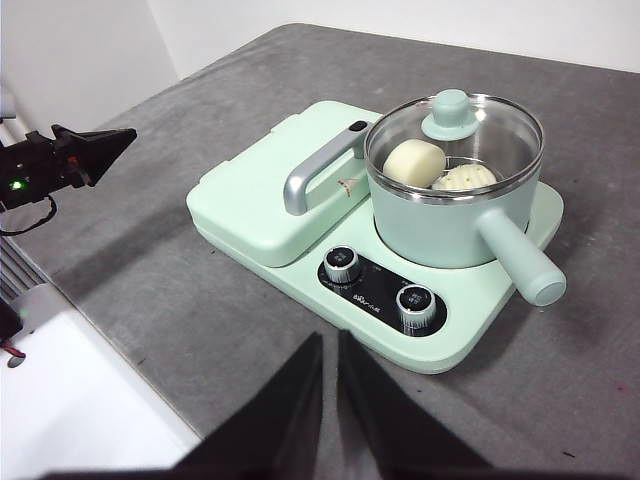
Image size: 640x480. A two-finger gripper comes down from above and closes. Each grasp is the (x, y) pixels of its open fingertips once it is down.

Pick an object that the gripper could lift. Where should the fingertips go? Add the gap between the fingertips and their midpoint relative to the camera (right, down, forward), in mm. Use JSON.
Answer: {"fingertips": [[316, 258], [367, 281]], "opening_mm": 60, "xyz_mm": [13, 30, 433]}

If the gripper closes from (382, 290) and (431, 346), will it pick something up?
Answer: Yes

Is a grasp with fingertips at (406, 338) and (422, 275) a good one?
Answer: No

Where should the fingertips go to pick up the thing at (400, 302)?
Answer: [[385, 309], [449, 309]]

